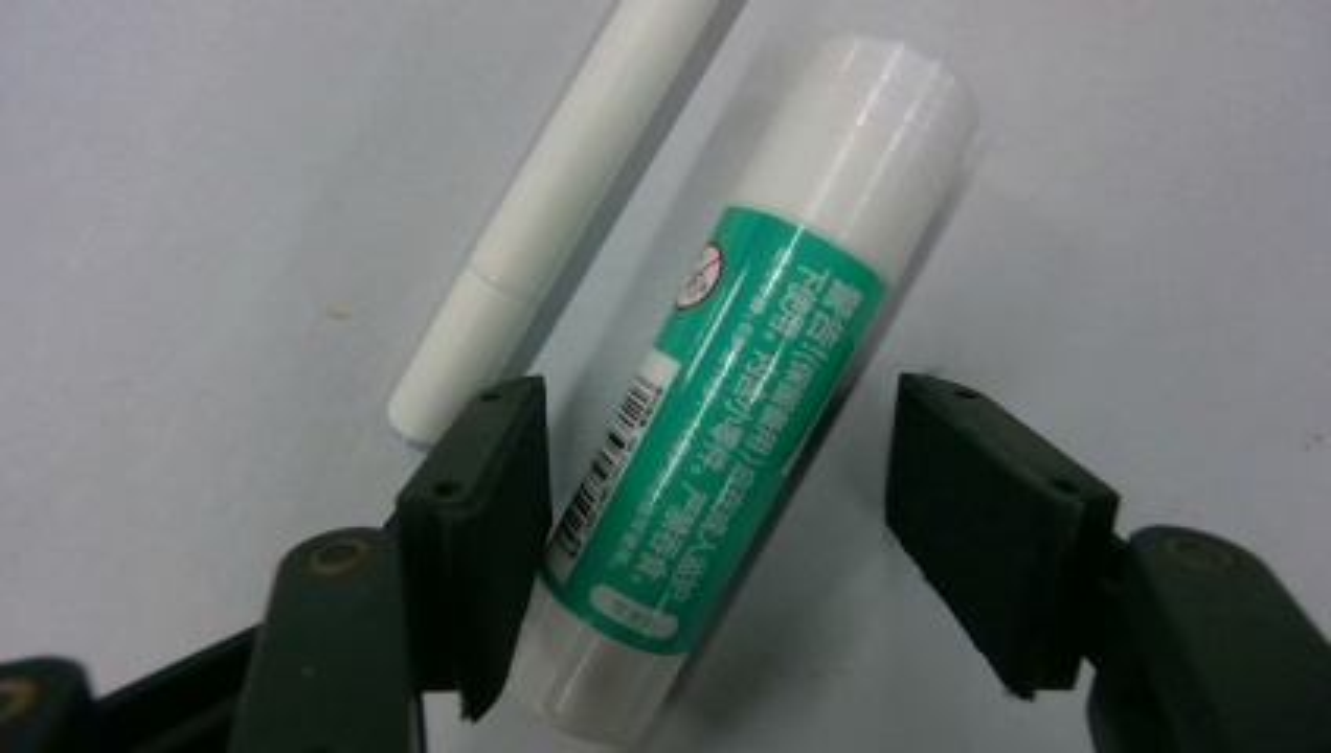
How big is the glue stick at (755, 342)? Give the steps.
Actual size ≈ 9.6 cm
Edge pixels: (549, 717), (914, 54)
Size in pixels = sqrt((914 - 549)^2 + (717 - 54)^2) = 757 px
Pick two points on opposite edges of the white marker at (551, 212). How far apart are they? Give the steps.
Actual size ≈ 1.3 cm
Edge pixels: (509, 188), (582, 231)
Size in pixels = sqrt((582 - 509)^2 + (231 - 188)^2) = 85 px
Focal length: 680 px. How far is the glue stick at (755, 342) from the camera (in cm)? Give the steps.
Distance = focal length * actual size / size in pixels = 680 * 9.6 / 757 = 8.6 cm
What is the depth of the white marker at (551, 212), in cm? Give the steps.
Distance = focal length * actual size / size in pixels = 680 * 1.3 / 85 = 10.4 cm
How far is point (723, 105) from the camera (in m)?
0.109
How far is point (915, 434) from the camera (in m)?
0.087
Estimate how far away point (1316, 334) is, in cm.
10.1
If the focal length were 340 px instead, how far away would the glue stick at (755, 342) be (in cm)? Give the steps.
Distance = focal length * actual size / size in pixels = 340 * 9.6 / 757 = 4.3 cm
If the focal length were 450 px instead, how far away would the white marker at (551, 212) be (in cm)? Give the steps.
Distance = focal length * actual size / size in pixels = 450 * 1.3 / 85 = 6.9 cm
